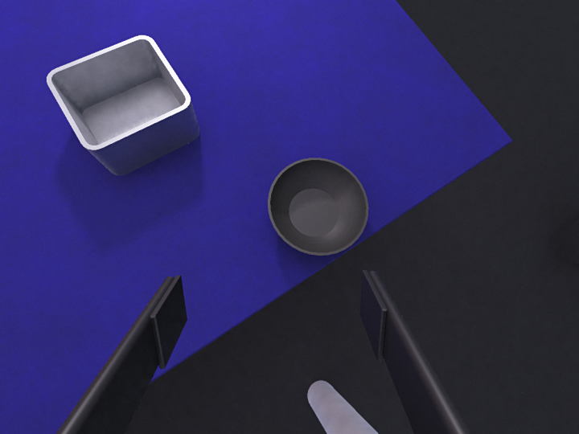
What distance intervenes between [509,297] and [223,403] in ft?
3.610

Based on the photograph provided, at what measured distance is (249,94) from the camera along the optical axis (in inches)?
17.94

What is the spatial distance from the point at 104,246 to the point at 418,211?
45.41 inches

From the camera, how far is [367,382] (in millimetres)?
1083

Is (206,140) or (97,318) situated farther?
(206,140)

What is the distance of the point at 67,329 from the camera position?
352 millimetres

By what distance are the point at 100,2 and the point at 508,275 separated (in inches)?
57.79

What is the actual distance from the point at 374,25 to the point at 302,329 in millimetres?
917

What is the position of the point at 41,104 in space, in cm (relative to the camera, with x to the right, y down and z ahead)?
(-32.2, -14.6, 41.7)

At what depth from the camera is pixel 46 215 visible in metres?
0.381

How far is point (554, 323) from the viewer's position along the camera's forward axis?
1213 millimetres

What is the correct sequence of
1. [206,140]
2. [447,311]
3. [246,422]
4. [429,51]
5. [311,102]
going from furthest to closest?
[447,311] > [246,422] > [429,51] > [311,102] > [206,140]

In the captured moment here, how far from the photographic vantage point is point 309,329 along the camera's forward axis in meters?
1.107

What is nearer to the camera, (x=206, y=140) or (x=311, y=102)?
(x=206, y=140)

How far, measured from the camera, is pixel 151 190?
403 millimetres

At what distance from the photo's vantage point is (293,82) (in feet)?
1.540

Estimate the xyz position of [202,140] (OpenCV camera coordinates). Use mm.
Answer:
(-117, -103, 429)
